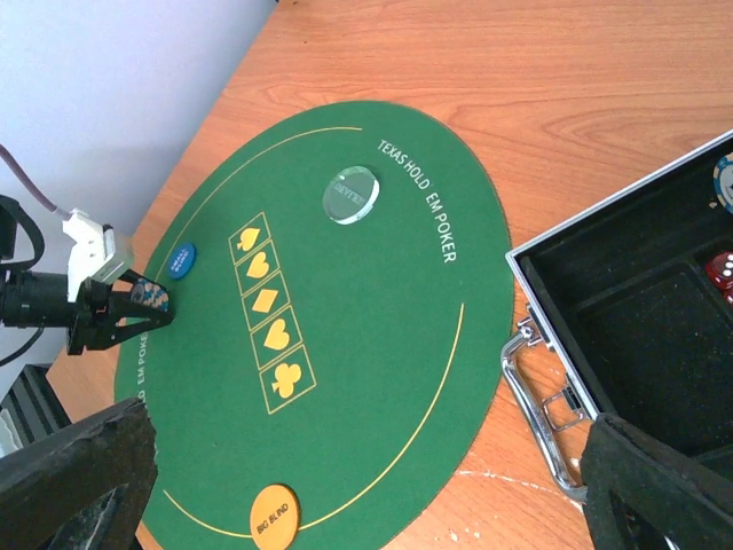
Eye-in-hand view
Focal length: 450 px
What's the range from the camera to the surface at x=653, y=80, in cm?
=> About 33.5 centimeters
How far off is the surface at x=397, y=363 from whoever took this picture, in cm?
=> About 35.4 centimeters
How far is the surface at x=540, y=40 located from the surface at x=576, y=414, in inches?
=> About 12.9 inches
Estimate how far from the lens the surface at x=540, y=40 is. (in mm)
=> About 405 millimeters
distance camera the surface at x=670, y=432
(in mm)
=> About 244 millimeters
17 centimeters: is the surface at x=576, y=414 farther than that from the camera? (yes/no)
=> Yes
